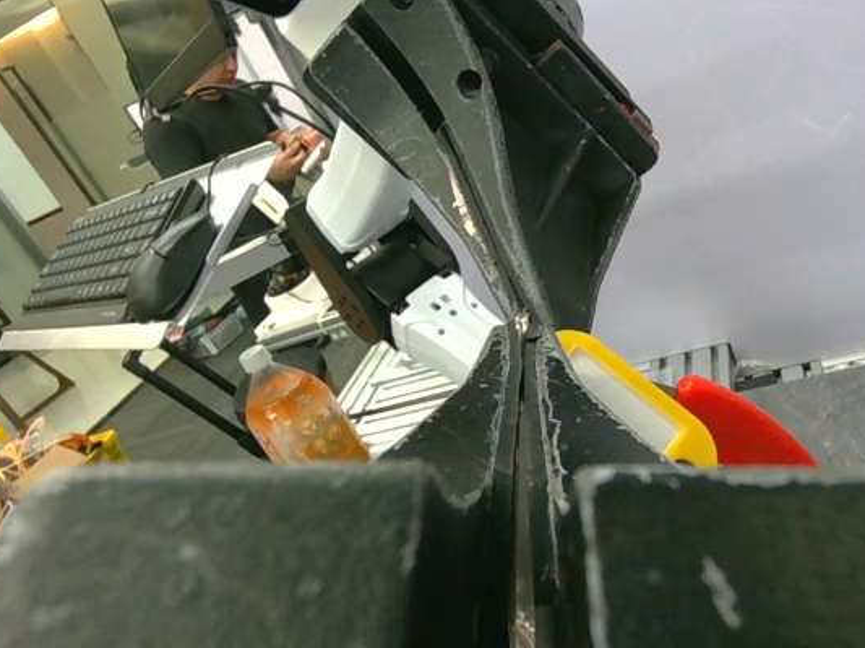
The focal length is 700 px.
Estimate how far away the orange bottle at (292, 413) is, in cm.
74.0
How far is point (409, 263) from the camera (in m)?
0.545
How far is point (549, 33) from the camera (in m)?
0.221
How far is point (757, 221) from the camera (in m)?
0.707
